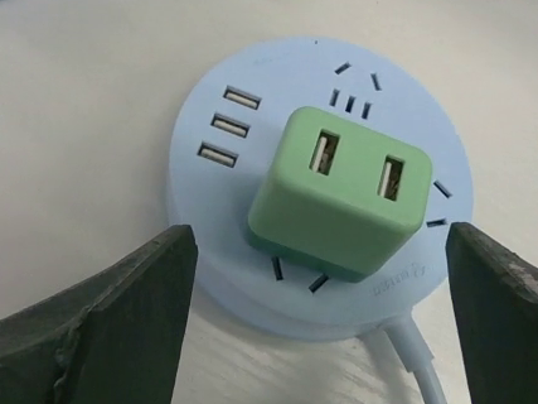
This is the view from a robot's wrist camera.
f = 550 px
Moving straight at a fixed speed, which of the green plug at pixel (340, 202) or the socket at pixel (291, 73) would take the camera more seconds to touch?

The socket

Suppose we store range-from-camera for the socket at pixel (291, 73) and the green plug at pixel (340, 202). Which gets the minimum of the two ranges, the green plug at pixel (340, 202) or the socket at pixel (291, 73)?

The green plug

